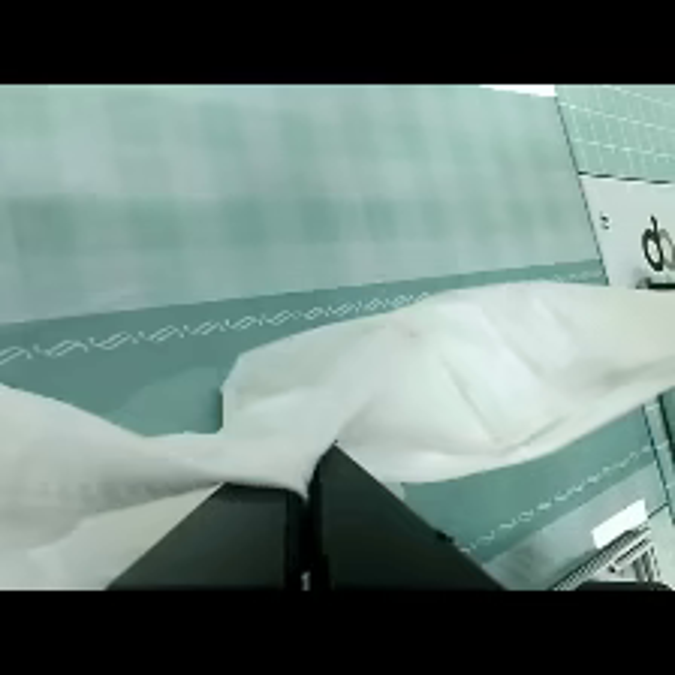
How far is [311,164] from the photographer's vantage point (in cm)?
62.5

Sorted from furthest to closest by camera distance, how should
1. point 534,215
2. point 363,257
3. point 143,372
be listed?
point 534,215 → point 363,257 → point 143,372

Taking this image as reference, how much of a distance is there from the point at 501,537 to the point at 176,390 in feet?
1.18

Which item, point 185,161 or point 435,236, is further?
point 435,236

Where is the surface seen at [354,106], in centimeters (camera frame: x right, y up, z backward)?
(3.7, 22.8, -68.0)

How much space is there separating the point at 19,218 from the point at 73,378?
4.12 inches

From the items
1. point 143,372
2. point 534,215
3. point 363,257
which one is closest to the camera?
point 143,372

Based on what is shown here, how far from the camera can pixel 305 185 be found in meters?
0.61

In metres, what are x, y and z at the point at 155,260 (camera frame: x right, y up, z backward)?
(-0.110, 0.061, -0.502)

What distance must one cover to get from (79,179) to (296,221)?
0.18m

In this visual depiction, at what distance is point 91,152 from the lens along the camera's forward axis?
491 mm

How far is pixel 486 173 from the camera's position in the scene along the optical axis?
2.625ft

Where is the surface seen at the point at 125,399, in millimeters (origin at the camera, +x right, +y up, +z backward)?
(-121, -32, -463)

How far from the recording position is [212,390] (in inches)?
19.97

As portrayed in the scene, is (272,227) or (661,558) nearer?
(272,227)

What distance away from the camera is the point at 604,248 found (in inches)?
37.00

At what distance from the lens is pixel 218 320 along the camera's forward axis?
1.722 ft

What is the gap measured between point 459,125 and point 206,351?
0.44m

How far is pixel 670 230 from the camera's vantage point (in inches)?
42.93

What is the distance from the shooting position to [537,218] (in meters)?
0.85

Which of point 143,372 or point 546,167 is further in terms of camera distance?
point 546,167

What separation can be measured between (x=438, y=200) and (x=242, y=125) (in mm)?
236

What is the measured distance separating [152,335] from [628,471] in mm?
624
